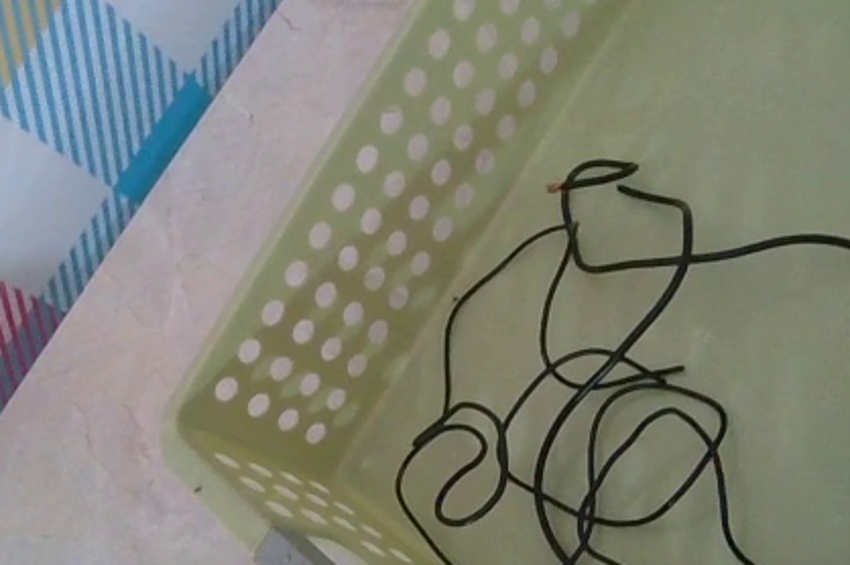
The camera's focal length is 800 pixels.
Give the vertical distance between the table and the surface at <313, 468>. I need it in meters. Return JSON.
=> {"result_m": 0.015}
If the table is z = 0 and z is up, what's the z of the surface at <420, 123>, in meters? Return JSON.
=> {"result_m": 0.058}
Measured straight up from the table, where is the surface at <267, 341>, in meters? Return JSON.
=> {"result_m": 0.064}
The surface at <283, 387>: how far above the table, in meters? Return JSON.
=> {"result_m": 0.048}
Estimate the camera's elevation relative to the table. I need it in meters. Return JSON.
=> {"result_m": 0.247}
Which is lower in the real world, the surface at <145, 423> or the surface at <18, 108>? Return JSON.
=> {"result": "surface at <145, 423>"}
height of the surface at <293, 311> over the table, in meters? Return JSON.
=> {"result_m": 0.062}
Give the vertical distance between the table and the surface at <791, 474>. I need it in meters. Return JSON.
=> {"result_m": 0.000}
